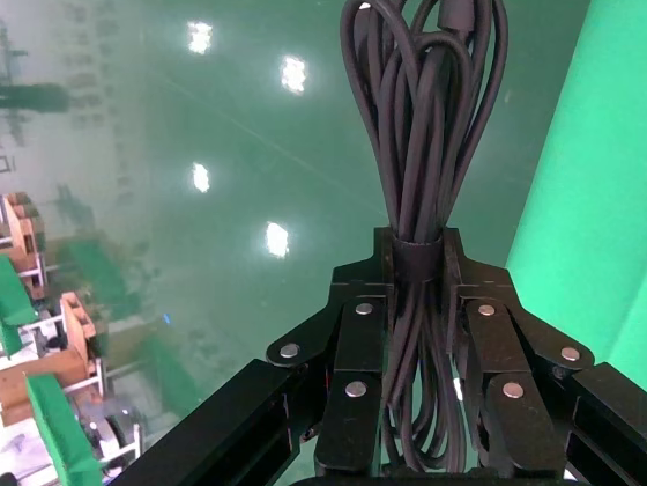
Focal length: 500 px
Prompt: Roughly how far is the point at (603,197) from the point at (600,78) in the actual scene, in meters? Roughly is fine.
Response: About 0.09 meters

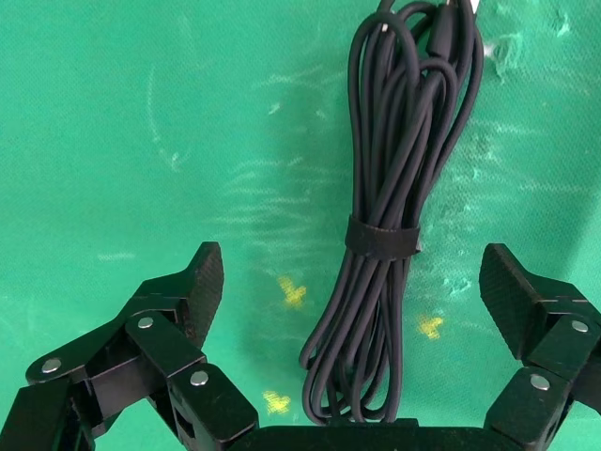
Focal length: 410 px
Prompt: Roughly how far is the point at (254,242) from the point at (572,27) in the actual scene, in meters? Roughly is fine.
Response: About 0.15 meters

